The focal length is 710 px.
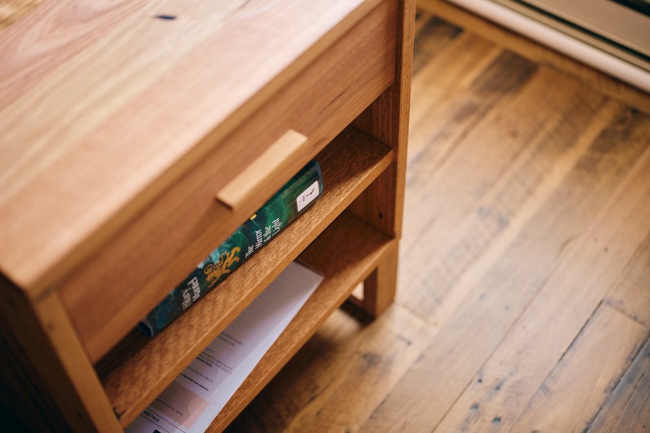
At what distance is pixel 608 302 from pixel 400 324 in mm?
370

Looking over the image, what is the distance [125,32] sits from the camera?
71cm

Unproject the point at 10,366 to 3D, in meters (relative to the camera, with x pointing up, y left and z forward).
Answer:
(-0.18, 0.37, 0.83)

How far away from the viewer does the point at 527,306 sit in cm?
126

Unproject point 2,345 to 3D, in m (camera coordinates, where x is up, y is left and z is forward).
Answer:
(-0.14, 0.35, 0.77)

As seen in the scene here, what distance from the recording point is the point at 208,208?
687 mm

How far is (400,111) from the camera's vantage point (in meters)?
0.90

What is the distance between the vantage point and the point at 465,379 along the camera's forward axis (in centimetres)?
118

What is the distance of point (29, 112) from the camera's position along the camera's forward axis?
2.12ft

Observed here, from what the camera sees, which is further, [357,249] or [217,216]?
[357,249]

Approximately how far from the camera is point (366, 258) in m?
1.07

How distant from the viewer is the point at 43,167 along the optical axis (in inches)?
23.8

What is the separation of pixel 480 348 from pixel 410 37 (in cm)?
60

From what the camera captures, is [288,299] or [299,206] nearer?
[299,206]

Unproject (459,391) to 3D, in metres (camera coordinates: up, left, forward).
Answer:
(-0.29, -0.22, 1.17)

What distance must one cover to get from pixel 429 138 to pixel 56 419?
0.92m

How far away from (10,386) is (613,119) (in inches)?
48.8

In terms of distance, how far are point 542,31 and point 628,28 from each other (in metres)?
0.18

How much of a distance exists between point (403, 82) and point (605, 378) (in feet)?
2.10

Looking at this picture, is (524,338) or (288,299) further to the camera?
(524,338)

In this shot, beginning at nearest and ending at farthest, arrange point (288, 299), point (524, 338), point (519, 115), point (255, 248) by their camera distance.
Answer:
point (255, 248), point (288, 299), point (524, 338), point (519, 115)

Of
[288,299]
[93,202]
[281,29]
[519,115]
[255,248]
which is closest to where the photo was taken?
[93,202]

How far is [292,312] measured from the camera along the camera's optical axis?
102 centimetres
